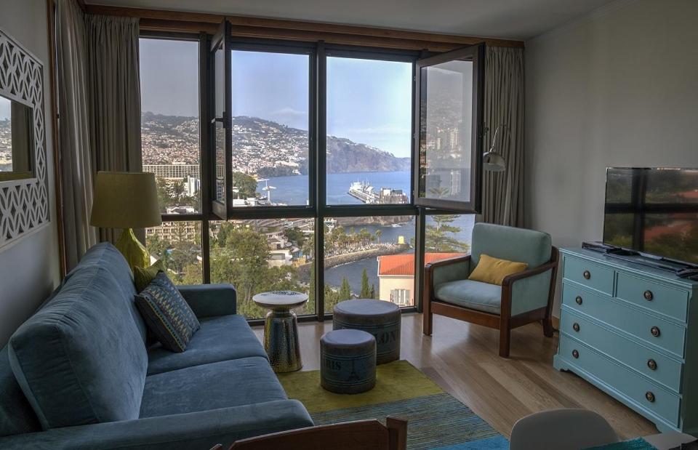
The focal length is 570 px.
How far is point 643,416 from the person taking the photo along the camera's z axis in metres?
3.17

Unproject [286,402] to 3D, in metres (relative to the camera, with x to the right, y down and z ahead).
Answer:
(-0.21, 0.59, 1.89)

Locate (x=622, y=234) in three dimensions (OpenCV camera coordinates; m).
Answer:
(1.74, 0.06, 3.63)

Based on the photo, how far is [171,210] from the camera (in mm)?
4613

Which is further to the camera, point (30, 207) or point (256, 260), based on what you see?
point (256, 260)

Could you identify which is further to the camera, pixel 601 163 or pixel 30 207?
pixel 601 163

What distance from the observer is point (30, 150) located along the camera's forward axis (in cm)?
259

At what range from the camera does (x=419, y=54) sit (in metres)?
5.07

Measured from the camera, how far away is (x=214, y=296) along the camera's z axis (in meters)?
3.65

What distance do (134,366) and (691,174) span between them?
2.97m

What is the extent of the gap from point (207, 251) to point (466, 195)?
215cm

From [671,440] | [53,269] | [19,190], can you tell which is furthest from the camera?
[53,269]

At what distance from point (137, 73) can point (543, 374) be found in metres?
3.63

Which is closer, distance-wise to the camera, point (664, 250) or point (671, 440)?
point (671, 440)

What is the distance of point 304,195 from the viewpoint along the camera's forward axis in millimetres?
4961

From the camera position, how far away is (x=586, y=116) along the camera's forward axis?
442cm

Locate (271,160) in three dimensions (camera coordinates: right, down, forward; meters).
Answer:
(-0.65, -0.55, 4.83)

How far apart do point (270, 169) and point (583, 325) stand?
271cm

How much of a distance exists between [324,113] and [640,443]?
384 cm

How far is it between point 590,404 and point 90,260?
2.88 metres

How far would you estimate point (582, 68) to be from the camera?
444cm

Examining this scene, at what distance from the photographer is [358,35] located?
4.79m

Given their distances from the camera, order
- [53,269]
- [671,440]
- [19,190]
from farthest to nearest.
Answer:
[53,269] → [19,190] → [671,440]
